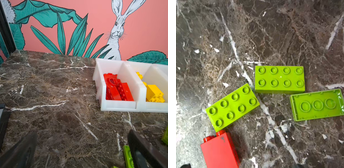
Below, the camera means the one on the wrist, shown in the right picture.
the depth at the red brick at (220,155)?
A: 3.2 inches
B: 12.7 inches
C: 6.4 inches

C

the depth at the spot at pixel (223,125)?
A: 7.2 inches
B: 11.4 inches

A

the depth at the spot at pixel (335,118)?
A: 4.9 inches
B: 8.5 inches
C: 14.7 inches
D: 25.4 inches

B

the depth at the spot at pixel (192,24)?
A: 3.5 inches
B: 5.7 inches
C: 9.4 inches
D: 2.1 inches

C

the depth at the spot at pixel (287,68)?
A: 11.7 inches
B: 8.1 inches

B

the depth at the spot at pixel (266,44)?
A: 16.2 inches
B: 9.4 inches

B

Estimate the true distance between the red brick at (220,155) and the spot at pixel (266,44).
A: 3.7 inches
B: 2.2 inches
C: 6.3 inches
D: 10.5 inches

C

